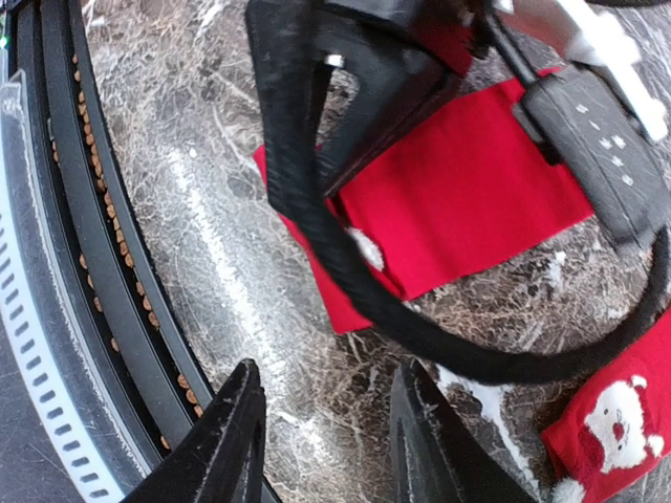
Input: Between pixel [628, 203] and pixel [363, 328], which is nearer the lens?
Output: pixel [628, 203]
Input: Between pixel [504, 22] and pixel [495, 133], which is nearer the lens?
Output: pixel [504, 22]
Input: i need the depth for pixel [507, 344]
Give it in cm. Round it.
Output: around 15 centimeters
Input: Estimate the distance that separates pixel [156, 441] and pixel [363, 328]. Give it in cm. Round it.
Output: around 12 centimeters
